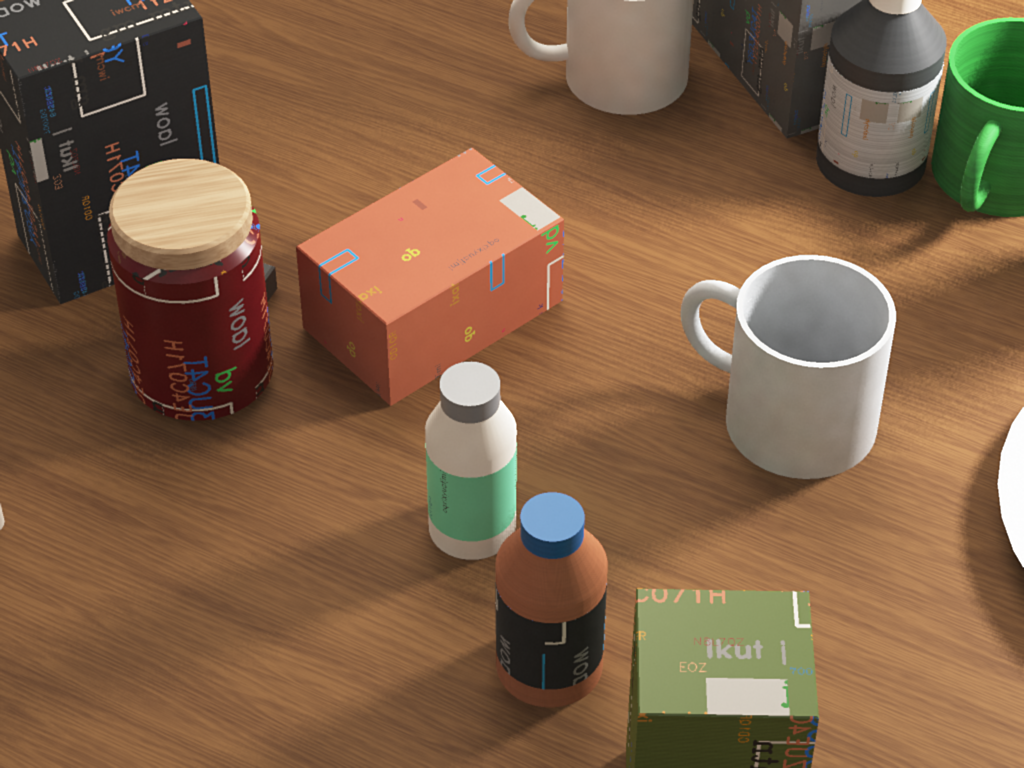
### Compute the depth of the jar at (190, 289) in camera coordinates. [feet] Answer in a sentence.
It's about 4.1 ft away.

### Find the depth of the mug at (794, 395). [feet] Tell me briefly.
Close to 4.1 ft.

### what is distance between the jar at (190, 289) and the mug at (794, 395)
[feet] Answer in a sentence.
I'd say 1.0 ft.

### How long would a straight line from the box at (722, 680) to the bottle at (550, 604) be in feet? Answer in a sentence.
I get 0.4 ft.

